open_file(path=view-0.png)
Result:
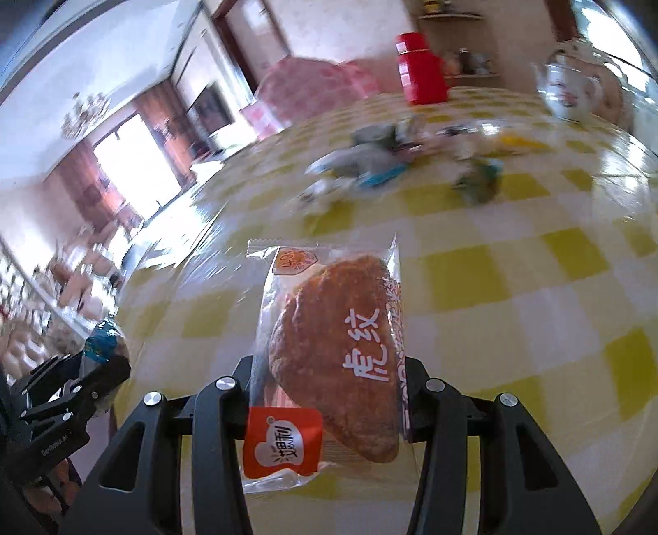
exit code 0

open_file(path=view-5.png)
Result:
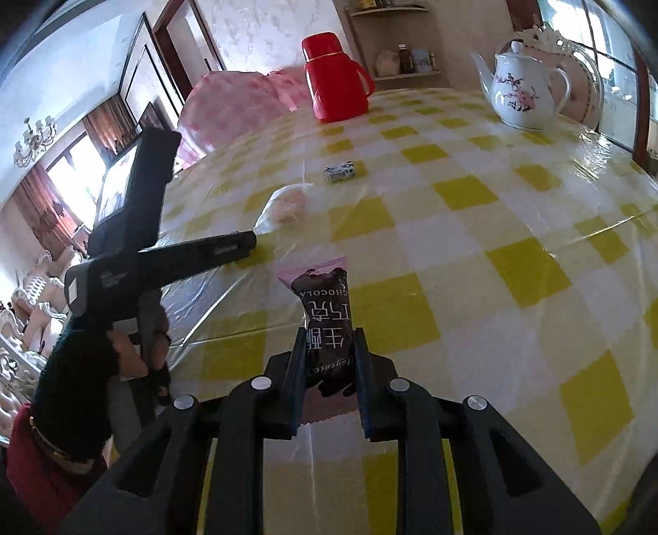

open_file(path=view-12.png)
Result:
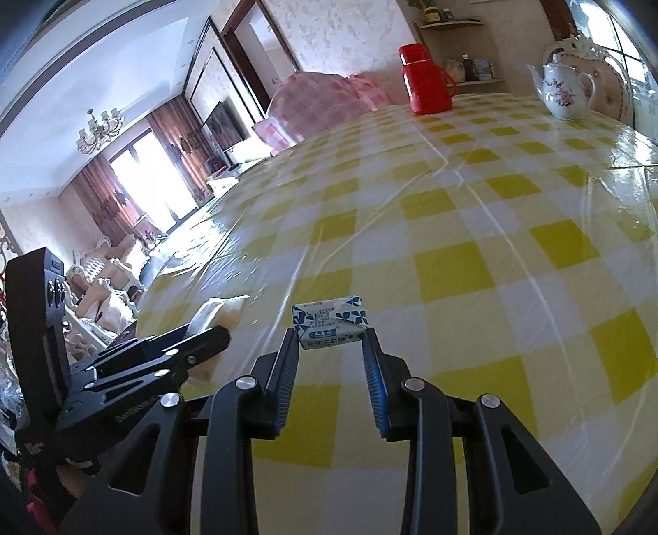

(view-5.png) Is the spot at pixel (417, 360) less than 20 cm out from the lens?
yep

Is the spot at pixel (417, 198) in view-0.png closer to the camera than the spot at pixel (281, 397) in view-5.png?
nope

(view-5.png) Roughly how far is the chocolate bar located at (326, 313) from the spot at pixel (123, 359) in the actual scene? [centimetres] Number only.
12.8

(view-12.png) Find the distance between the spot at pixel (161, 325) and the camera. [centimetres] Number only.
29.4

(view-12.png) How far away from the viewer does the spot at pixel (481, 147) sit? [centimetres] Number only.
32.2

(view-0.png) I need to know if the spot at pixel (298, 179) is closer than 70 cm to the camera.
yep

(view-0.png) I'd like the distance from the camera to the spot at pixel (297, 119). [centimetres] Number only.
111.6

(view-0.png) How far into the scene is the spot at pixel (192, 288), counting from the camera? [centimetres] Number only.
26.7

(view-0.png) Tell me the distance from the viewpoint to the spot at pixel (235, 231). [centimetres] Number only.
33.2

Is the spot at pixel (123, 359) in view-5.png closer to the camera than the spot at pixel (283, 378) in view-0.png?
nope

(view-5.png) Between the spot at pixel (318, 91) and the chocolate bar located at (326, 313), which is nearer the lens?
chocolate bar located at (326, 313)

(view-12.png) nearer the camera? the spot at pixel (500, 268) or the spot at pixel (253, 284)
spot at pixel (500, 268)

